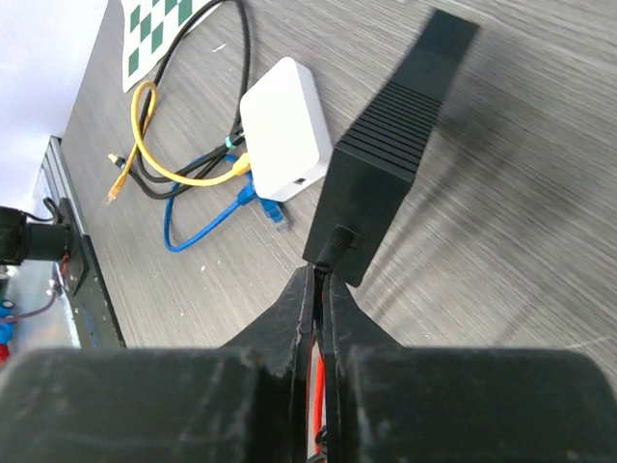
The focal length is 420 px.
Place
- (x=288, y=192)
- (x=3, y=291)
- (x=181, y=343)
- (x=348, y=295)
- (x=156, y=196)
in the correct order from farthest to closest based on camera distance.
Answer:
(x=3, y=291) → (x=156, y=196) → (x=181, y=343) → (x=288, y=192) → (x=348, y=295)

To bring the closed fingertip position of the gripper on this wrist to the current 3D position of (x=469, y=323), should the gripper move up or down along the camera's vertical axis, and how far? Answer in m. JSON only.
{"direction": "down", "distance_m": 0.036}

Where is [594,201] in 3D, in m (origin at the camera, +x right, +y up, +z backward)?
(0.141, 0.015, -0.197)

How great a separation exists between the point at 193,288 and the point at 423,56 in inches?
13.45

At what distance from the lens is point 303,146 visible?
31.7 centimetres

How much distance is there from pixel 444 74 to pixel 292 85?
17.1 cm

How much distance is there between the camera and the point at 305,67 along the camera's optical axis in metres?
0.359

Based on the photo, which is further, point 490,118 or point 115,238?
point 115,238

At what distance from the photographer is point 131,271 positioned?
55.8 cm

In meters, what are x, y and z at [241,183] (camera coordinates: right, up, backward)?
(-0.064, 0.046, -0.406)

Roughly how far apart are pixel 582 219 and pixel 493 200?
0.154 ft

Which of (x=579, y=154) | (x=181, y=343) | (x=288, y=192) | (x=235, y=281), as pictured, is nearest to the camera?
(x=579, y=154)

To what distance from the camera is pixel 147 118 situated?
1.854ft

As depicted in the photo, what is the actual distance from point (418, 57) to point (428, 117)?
0.155 feet

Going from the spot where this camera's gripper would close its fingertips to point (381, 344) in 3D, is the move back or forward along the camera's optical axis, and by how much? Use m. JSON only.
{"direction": "back", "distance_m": 0.068}

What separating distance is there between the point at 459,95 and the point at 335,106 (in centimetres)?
10.4

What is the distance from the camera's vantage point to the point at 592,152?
200 millimetres

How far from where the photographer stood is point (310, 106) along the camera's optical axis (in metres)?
0.323

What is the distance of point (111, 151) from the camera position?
0.657m

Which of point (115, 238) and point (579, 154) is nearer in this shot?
point (579, 154)

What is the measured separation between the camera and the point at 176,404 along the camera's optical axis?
32 mm

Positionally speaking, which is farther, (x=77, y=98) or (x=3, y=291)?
(x=3, y=291)

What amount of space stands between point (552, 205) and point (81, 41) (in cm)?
89.1

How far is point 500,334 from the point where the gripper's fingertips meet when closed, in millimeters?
130

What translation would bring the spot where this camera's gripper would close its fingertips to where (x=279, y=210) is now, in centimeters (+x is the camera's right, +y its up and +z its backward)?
(-2.8, 3.5, -20.3)

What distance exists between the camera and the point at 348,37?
327 millimetres

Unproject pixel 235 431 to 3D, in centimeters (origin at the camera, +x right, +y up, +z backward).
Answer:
(-0.6, -1.7, -3.5)
